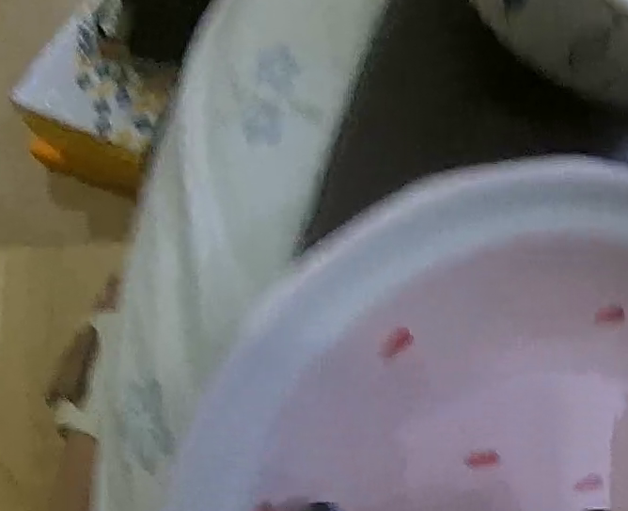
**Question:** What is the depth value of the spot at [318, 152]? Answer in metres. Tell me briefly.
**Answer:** Roughly 0.155m from the viewpoint.

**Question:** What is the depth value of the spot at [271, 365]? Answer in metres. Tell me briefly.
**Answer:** Roughly 0.109m from the viewpoint.

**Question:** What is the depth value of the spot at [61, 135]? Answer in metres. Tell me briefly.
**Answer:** Roughly 0.506m from the viewpoint.

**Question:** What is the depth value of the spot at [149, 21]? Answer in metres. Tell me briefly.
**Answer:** Roughly 0.426m from the viewpoint.

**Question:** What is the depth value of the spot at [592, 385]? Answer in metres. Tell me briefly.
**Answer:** Roughly 0.133m from the viewpoint.

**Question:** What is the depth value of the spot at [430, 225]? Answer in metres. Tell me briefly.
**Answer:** Roughly 0.116m from the viewpoint.

